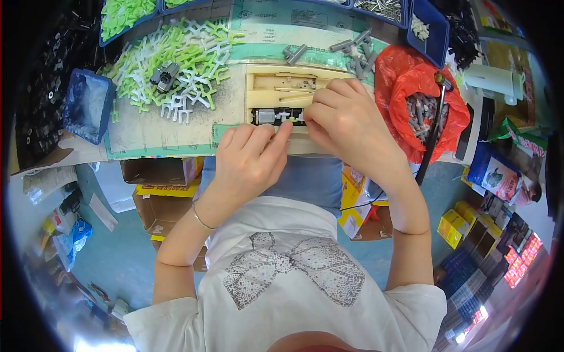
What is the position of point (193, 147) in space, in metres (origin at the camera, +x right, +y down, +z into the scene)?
(-0.137, -0.043, 0.242)

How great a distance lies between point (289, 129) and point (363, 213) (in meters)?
0.661

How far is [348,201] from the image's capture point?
2.820 ft

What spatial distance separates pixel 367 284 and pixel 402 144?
239mm

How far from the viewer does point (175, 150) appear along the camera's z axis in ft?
0.785

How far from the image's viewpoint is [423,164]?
11.39 inches

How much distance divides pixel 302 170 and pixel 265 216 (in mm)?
117

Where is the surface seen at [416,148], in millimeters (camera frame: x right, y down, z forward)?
(243, -51, 267)

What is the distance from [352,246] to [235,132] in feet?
5.236

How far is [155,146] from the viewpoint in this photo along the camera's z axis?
230 mm

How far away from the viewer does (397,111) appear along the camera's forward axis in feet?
0.727

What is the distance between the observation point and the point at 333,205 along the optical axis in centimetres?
41.7

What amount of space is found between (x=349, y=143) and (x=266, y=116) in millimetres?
108

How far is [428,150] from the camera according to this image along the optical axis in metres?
0.279

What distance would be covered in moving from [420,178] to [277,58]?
0.345 metres

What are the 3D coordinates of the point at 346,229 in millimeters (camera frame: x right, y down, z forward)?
(302, 263, 830)

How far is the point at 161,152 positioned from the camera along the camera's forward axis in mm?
236

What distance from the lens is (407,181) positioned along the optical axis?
19.0 cm
